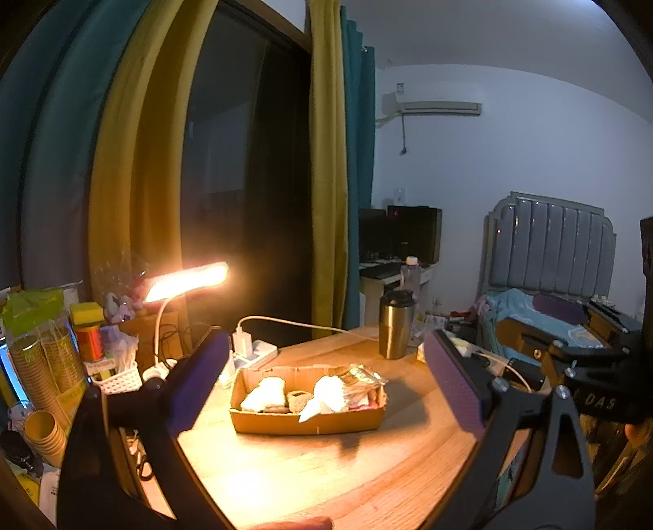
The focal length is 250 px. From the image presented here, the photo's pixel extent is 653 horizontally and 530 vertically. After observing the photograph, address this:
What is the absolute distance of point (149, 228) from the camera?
1.687ft

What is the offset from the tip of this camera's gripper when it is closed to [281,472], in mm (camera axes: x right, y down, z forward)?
(-65, 280, 142)

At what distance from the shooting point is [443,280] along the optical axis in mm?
2100

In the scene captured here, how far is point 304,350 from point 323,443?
32.4 cm

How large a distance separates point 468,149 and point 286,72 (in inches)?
64.94

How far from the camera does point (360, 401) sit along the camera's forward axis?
1.282 feet

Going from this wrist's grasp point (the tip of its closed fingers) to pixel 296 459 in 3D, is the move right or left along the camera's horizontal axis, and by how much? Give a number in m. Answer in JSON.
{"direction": "left", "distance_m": 0.044}

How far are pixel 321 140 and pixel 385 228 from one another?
1.07 metres

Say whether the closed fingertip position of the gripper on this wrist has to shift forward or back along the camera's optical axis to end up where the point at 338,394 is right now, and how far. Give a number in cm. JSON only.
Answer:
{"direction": "forward", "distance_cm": 25.6}

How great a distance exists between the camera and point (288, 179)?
4.076 feet

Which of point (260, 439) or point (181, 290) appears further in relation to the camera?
point (260, 439)

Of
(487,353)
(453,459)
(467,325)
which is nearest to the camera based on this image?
(453,459)

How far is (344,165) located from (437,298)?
1.60 metres

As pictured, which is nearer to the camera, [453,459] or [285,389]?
[453,459]

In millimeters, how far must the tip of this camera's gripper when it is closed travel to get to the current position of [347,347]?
572

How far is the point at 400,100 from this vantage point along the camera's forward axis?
1.90 meters

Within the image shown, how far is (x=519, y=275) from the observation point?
1690mm

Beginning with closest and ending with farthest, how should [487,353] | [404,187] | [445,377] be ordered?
[445,377], [487,353], [404,187]

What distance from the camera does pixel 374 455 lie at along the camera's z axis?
0.31 meters

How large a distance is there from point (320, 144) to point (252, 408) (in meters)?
1.05

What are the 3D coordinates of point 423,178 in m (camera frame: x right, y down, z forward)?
(0.895, -0.771, 2.055)

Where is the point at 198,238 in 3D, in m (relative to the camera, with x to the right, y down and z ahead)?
(-0.486, -0.095, 0.876)

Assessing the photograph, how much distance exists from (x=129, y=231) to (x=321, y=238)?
80.4 cm

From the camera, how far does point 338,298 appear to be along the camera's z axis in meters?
1.24

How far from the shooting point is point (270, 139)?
117.8 centimetres

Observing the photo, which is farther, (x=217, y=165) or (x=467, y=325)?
(x=467, y=325)

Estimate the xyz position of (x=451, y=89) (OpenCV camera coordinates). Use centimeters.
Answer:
(116.8, -159.8, 166.0)
